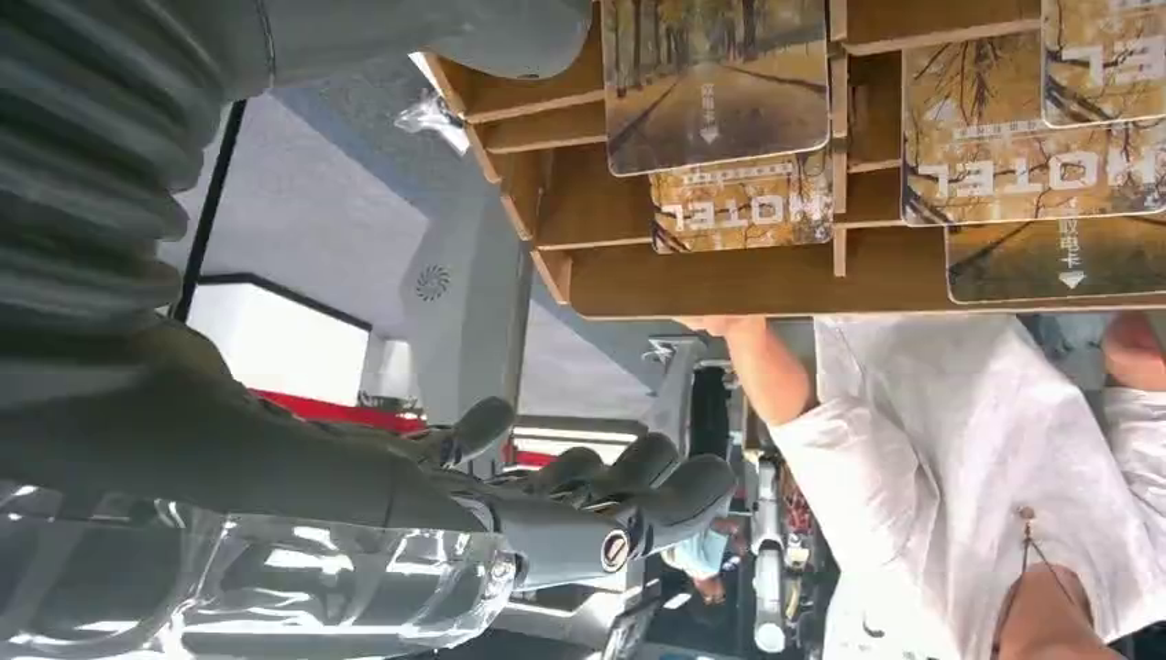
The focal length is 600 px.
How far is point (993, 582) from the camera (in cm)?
74.4
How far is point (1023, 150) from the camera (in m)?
0.143
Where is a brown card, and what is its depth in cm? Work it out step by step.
Pixel: (714, 62)
Endpoints: (605, 88), (827, 81)
Size in pixels = √((827 − 605)² + (88 − 81)²) = 222 px
Physical size ≈ 5.5 cm
Depth = focal length × physical size ÷ size in pixels = 600 × 5.5 ÷ 222 = 14.9 cm
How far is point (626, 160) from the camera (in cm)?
15.7
